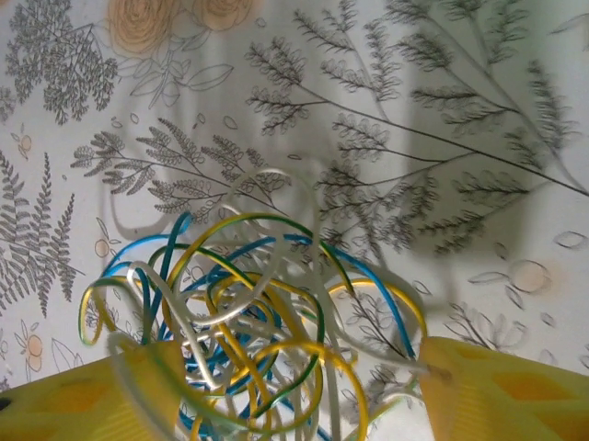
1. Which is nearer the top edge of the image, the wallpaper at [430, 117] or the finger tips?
the wallpaper at [430, 117]
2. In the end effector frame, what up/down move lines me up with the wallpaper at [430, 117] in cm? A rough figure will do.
5 cm up
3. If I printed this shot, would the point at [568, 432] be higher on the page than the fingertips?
no
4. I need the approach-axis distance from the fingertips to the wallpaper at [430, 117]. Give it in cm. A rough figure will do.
4 cm
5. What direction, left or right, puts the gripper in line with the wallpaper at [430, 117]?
right
